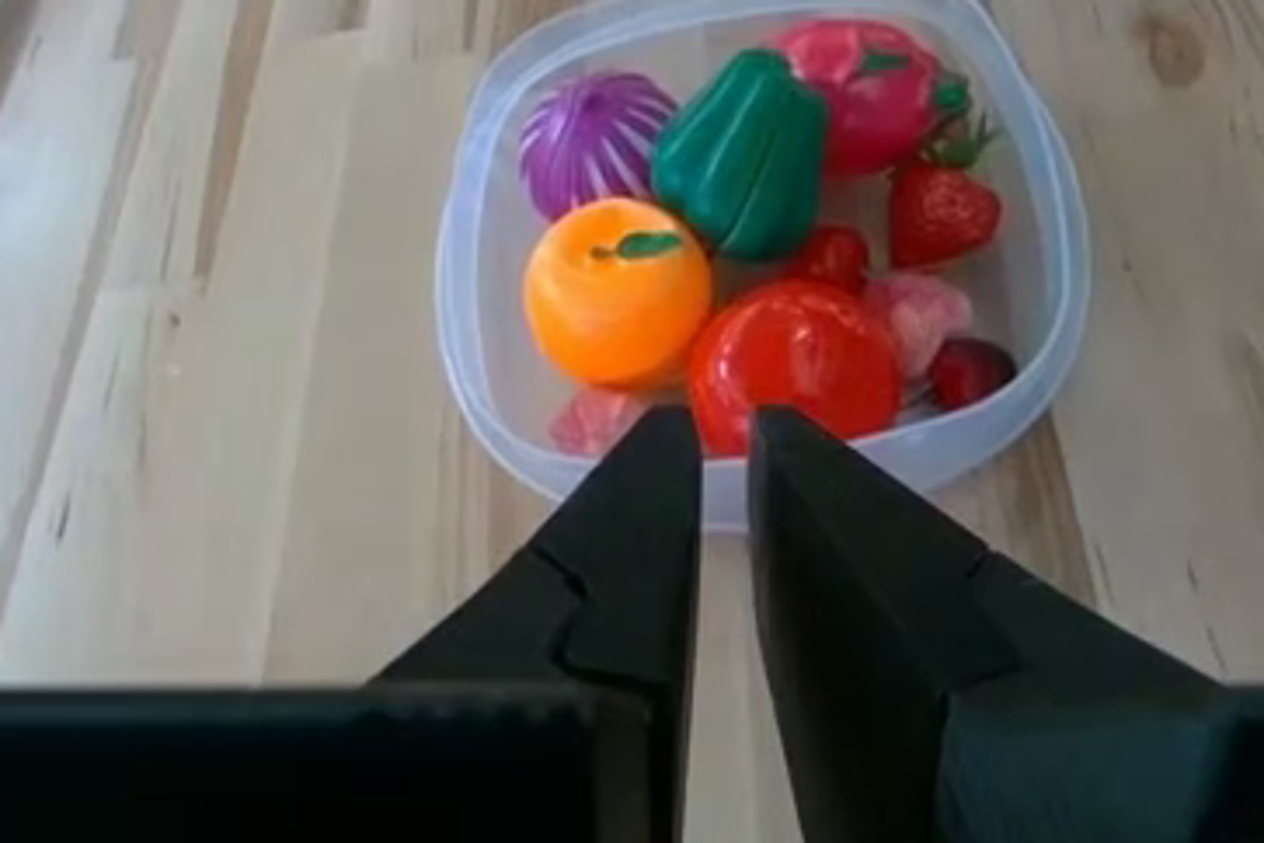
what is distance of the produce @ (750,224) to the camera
30.3 cm
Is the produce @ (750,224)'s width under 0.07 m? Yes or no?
yes
